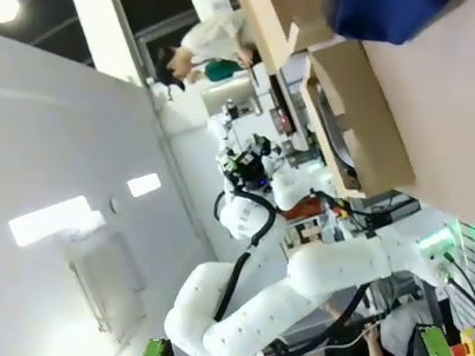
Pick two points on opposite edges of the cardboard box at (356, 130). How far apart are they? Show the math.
Physical size ≈ 23.7 cm
Edge pixels: (324, 48), (380, 192)
Size in pixels = √((380 - 324)² + (192 - 48)²) = 155 px
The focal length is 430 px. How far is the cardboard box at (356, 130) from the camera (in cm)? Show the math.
Depth = focal length × physical size / size in pixels = 430 × 23.7 / 155 = 65.7 cm
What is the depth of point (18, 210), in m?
2.315
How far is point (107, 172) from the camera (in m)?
3.855
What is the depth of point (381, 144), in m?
0.624
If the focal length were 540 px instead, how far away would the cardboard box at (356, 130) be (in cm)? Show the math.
Depth = focal length × physical size / size in pixels = 540 × 23.7 / 155 = 82.6 cm
